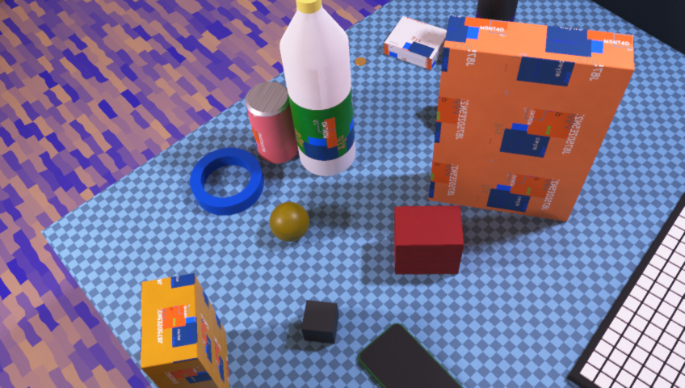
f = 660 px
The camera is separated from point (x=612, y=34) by 71.9cm.
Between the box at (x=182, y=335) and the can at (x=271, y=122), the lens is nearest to the box.
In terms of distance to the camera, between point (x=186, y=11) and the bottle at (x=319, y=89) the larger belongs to point (x=186, y=11).
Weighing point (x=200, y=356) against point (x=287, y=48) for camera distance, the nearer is point (x=200, y=356).
